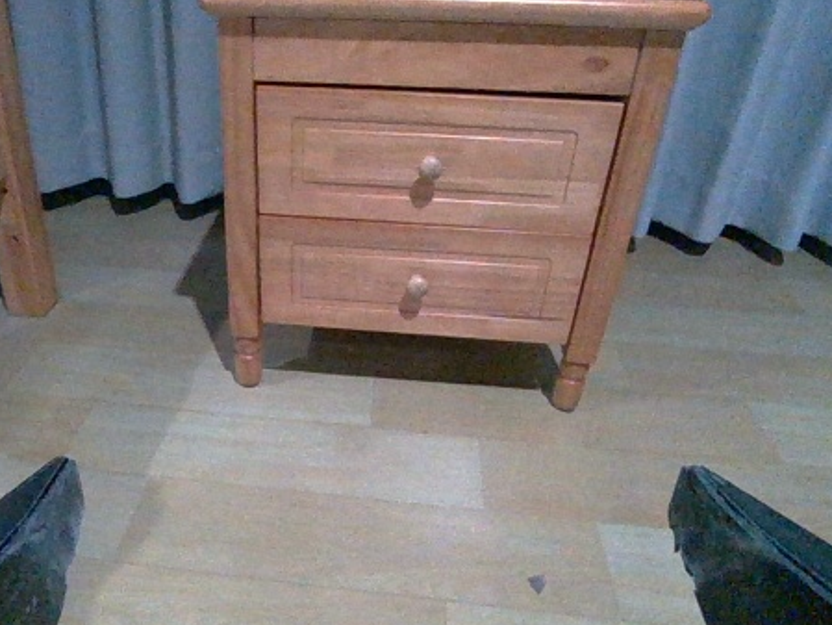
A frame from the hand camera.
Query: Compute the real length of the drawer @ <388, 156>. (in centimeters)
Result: 36.1cm
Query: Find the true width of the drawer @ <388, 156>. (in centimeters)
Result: 13.6cm
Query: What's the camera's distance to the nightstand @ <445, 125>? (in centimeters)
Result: 75.3cm
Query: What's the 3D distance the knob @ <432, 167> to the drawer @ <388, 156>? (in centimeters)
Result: 4.8cm
